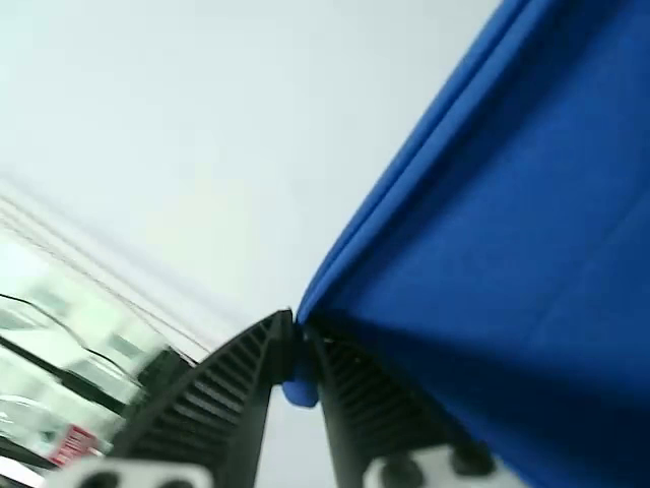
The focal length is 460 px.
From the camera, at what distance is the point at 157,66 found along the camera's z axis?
32.7 cm

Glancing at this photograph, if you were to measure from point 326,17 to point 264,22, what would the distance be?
40 mm

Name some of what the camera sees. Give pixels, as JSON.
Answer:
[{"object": "blue shirt", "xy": [508, 255]}]

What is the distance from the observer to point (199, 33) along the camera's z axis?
0.303 meters

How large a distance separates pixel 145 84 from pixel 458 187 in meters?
0.280

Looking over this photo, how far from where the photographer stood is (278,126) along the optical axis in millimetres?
315

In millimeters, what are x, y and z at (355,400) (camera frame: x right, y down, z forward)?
(8, 34, 97)

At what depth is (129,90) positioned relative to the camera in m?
0.345

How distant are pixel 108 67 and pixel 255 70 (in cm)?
12.2

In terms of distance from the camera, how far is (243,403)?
96 mm

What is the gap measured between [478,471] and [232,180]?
304mm

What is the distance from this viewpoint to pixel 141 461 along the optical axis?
78 millimetres

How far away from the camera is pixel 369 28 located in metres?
0.263

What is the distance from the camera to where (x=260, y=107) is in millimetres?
313

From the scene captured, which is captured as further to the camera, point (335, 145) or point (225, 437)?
point (335, 145)

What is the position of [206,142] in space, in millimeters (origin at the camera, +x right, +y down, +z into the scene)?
(-81, -72, 344)

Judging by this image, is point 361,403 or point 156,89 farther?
point 156,89
